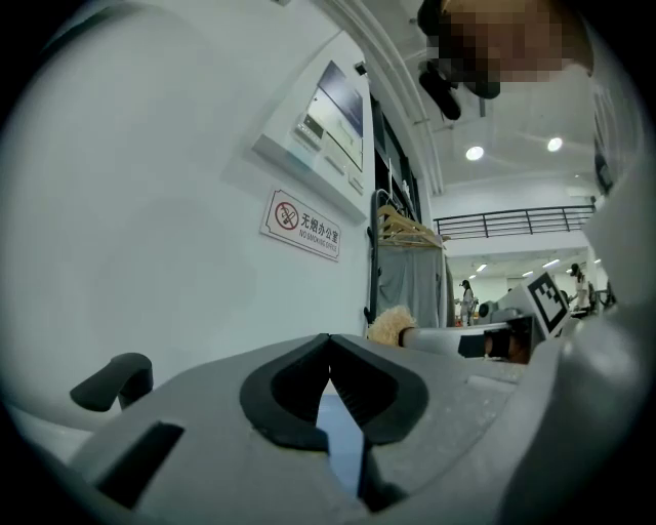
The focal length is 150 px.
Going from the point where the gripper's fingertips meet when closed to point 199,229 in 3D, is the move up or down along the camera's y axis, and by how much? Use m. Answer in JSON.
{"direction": "up", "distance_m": 0.103}

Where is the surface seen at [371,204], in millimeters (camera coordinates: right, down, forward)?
(179, -232, 612)

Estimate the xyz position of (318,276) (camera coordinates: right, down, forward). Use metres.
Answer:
(-0.027, 0.042, 0.403)

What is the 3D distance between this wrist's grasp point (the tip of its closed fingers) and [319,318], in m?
0.303

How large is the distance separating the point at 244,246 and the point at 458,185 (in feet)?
21.320

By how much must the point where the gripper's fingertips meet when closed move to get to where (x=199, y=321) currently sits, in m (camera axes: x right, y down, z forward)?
(-0.210, 0.043, 0.082)

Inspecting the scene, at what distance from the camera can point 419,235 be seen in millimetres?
691

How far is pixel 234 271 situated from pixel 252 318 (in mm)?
94

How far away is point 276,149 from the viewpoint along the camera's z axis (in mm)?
278

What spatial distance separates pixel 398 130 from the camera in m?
2.685

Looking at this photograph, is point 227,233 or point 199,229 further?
point 227,233

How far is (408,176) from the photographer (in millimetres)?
3263

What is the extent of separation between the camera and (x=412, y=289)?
774 millimetres

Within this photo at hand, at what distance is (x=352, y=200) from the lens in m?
0.467

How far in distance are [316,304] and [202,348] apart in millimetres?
266

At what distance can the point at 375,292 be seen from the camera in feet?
1.792

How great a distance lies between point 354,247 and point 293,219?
254 millimetres

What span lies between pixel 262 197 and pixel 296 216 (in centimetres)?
9.2

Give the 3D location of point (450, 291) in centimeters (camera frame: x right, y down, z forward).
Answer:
(81.2, 21.0, 86.7)

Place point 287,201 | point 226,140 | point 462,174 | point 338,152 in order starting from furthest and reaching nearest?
point 462,174 → point 338,152 → point 287,201 → point 226,140

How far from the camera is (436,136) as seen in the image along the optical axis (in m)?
3.068

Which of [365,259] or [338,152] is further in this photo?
[365,259]

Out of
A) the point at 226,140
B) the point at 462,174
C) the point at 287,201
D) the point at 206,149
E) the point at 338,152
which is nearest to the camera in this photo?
the point at 206,149

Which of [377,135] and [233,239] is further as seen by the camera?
[377,135]

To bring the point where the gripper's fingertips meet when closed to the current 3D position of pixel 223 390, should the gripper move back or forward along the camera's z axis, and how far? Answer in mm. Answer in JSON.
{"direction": "back", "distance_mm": 68}

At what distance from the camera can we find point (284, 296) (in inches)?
12.64

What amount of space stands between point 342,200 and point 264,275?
12.44 inches
